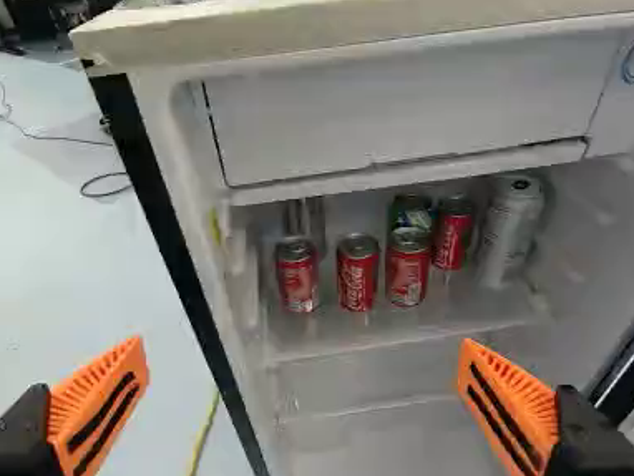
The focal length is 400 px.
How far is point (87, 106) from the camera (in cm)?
263.0
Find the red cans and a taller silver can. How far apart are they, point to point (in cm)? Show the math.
Red cans: at (356, 272), depth ≈ 51.3 cm
Taller silver can: at (512, 231), depth ≈ 51.4 cm
Offset across the image ≈ 21.0 cm
Depth offset = 51.4 − 51.3 = 0.1 cm
Straight-line distance = √(offset across the image² + depth offset²) = √(21.0² + 0.1²) = 21.0 cm
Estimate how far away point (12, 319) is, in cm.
117.2
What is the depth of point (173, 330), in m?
1.077
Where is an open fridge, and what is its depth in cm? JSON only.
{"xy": [445, 22], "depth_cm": 20.3}
